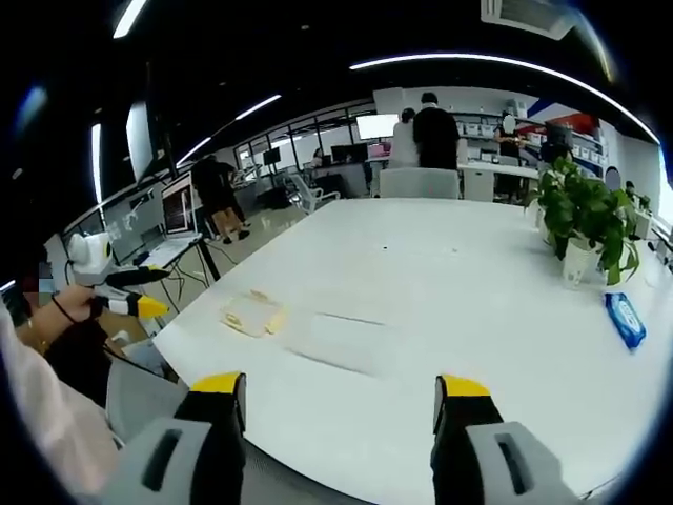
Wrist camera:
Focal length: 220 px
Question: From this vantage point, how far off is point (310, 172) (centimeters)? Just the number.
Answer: 447.8

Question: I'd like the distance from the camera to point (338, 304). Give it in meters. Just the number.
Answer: 0.470

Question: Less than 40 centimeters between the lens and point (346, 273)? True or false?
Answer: False.

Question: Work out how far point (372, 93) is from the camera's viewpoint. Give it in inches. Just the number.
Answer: 152.9

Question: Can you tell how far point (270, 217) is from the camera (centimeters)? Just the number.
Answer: 426.6

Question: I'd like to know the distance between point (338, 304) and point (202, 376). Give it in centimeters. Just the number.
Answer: 32.9

